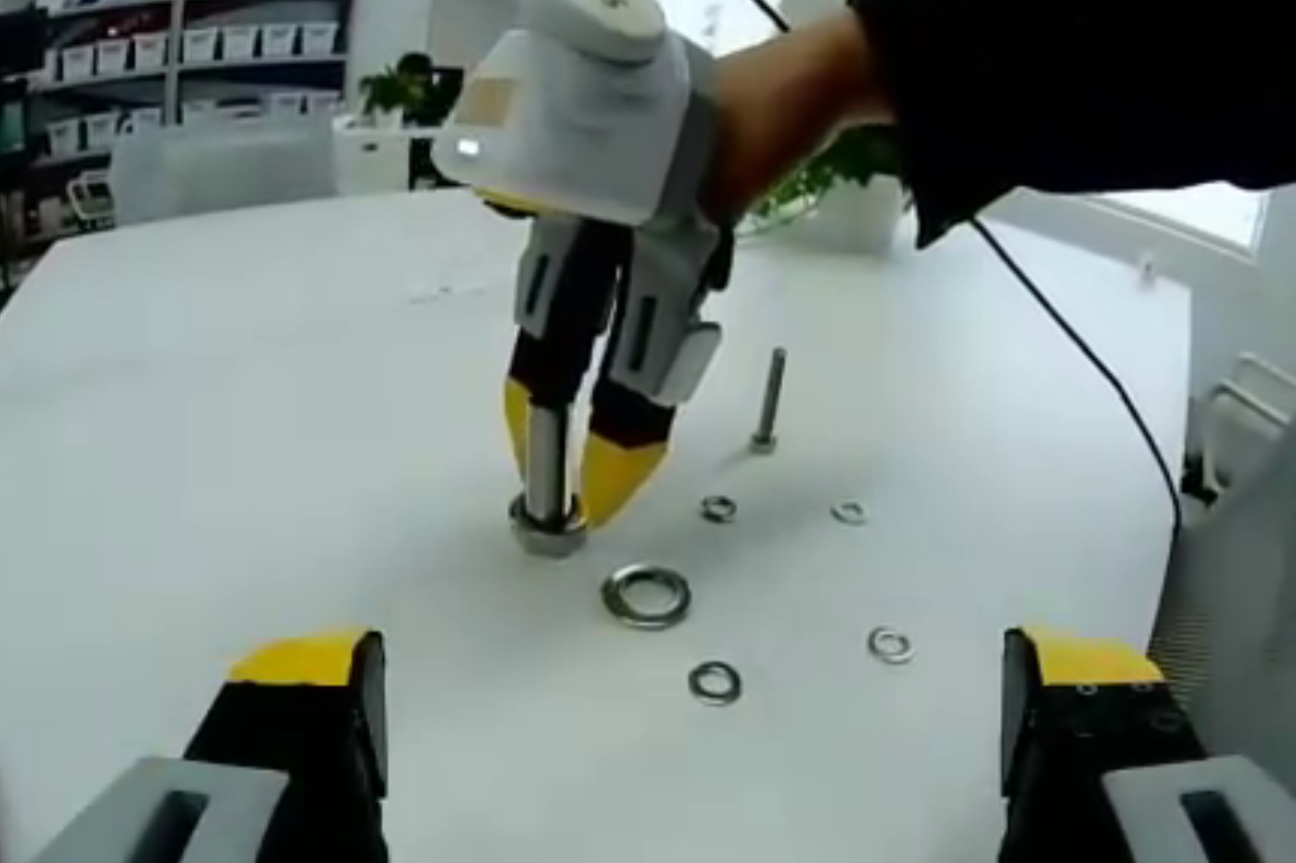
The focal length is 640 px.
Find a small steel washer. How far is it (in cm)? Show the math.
Pixel: (629, 575)
Opposite edges: (602, 596), (690, 596)
Apparent span = 690 - 602 = 88 px
Physical span ≈ 3.5 cm
Distance from the camera = focal length * physical span / apparent span = 640 * 3.5 / 88 = 25.5 cm
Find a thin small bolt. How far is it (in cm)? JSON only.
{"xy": [777, 365], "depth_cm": 34.3}
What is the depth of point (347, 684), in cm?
8.1
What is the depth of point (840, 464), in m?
0.356
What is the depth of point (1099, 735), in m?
0.065
